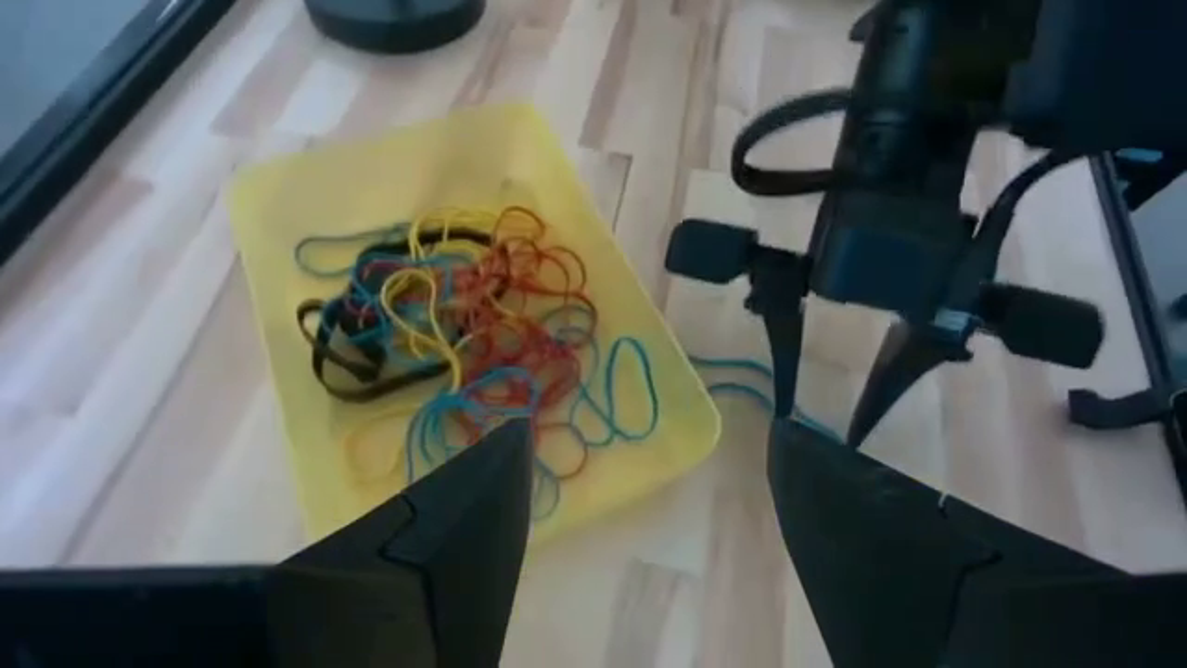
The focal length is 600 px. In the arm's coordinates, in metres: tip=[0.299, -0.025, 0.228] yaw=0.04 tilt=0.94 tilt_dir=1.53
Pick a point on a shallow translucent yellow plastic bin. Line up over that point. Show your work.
Shallow translucent yellow plastic bin: at (479, 158)
Going straight down, the gripper lands at: (572, 628)
Offset right in the image ≈ -0.077 m
Offset up in the image ≈ 0.303 m
Image right, in the arm's axes = (cos(yaw), sin(yaw)) = (cos(0.04), sin(0.04)) = (0.999, 0.040)
Image up, in the arm's axes = (-sin(yaw), cos(yaw)) = (-0.040, 0.999)
Move = offset right × image right + offset up × image up = -0.077 × (0.999, 0.040) + 0.303 × (-0.040, 0.999) = (-0.089, 0.300) m
Goal = tip + move = (0.299, -0.025) + (-0.089, 0.300) = (0.210, 0.275) m
Distance to move = √((-0.089)² + 0.300²) = 0.313 m
Lined up to begin with (within 0.02 m)? 0.313 ≥ 0.02, so no
